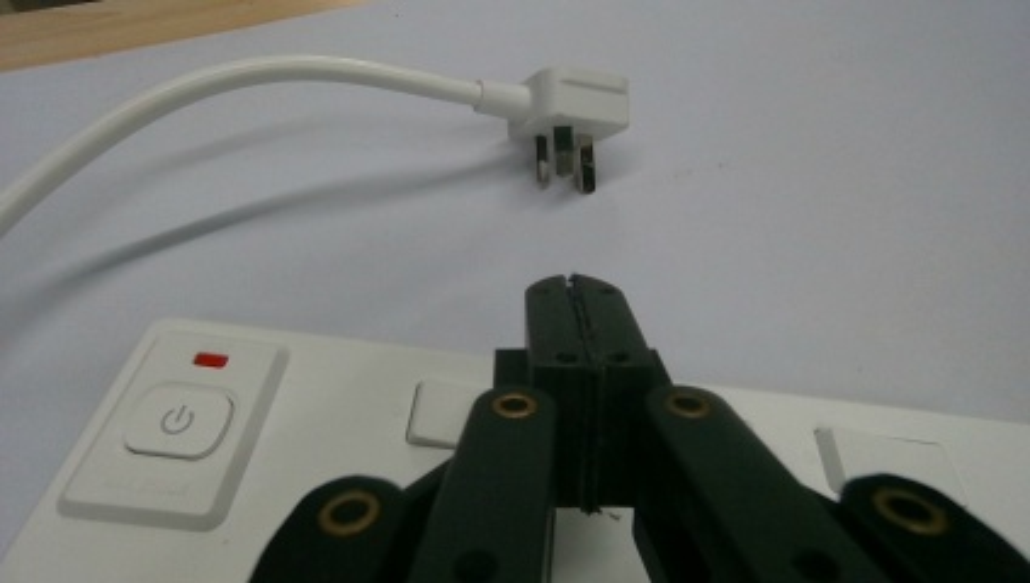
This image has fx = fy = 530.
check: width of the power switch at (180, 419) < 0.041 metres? Yes.
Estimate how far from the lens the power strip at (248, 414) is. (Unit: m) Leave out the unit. 0.104
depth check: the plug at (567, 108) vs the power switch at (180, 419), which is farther plug
